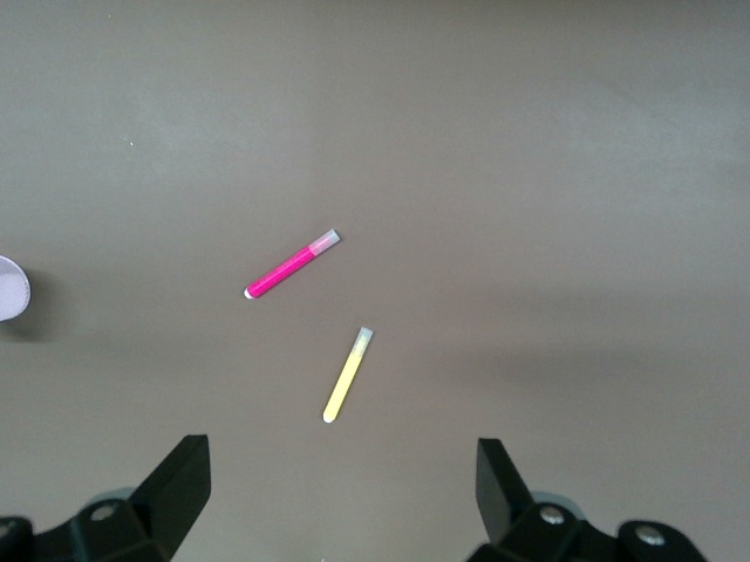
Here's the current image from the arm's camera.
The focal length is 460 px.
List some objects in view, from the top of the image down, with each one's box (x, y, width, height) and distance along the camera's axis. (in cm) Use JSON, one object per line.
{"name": "pink marker", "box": [244, 229, 96, 71], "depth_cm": 54.1}
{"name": "white cup", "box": [0, 256, 30, 66], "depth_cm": 53.8}
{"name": "yellow marker", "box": [323, 327, 50, 96], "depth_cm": 57.0}

